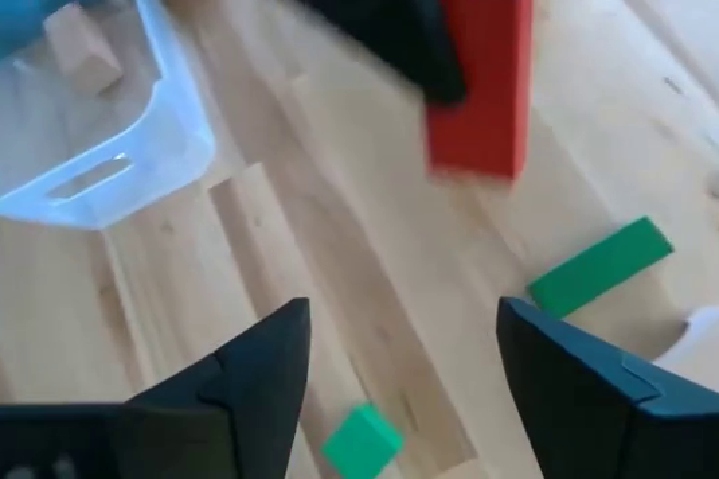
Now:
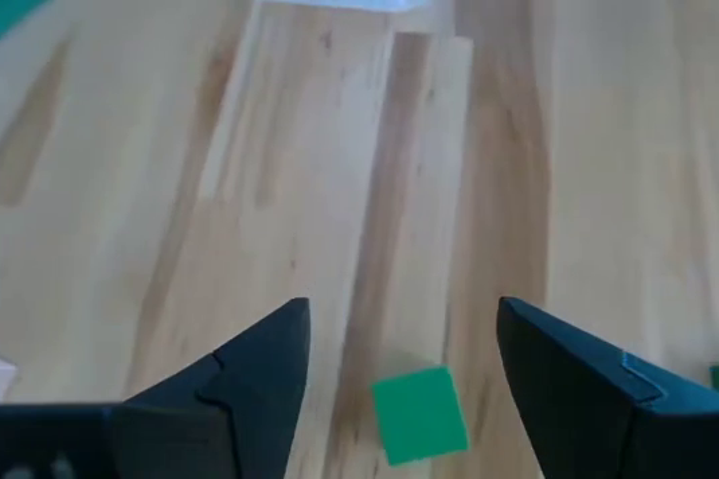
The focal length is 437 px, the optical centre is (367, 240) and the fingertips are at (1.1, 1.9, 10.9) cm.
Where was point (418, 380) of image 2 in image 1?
[357, 414]
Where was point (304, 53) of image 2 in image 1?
[157, 245]
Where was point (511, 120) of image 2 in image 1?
[316, 201]
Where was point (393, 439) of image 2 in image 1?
[352, 472]
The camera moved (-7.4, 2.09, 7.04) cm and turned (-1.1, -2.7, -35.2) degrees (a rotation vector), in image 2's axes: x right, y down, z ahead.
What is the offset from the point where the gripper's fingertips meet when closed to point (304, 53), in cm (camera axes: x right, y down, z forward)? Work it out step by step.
In image 1: (157, 245)
Lens distortion: small
Without the rotation = (157, 245) rotated by (1.1, 2.7, 35.2) degrees = (217, 123)
Parallax in x = 217 - 304 = -87 px
Pixels from centre = 217 - 367 = -150 px
Depth = (focal length * move right - pixels from centre * move ahead) / parallax = (437 * (-7.4) - (-150) * 7.04) / (-87) = (-3233.8 - (-1056)) / (-87) = -2177.8 / (-87) = 25.0 cm
Right of the camera = (x - centre x) * depth / focal length = (304 - 367) * 25.0 / 437 = -3.6 cm
Down from the camera = (y - centre y) * depth / focal length = (53 - 240) * 25.0 / 437 = -10.7 cm
From the fingertips = (right, down, depth) - fingertips = (-3.6, -10.7, 25.0) - (1.1, 1.9, 10.9) = (-4.7, -12.6, 14.1) cm
Between the fingers? no
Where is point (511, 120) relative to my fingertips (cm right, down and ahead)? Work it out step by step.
In image 1: (316, 201)
Lens distortion: small
Without the rotation = (316, 201) rotated by (1.1, 2.7, 35.2) degrees = (370, 177)
Parallax in x = 370 - 511 = -141 px
Pixels from centre = 370 - 367 = 3 px
Depth = (focal length * move right - pixels from centre * move ahead) / parallax = (437 * (-7.4) - 3 * 7.04) / (-141) = (-3233.8 - 21.12) / (-141) = -3254.92 / (-141) = 23.1 cm
Right of the camera = (x - centre x) * depth / focal length = (511 - 367) * 23.1 / 437 = 7.6 cm
Down from the camera = (y - centre y) * depth / focal length = (120 - 240) * 23.1 / 437 = -6.3 cm
From the fingertips = (right, down, depth) - fingertips = (7.6, -6.3, 23.1) - (1.1, 1.9, 10.9) = (6.5, -8.2, 12.2) cm
Between the fingers? no
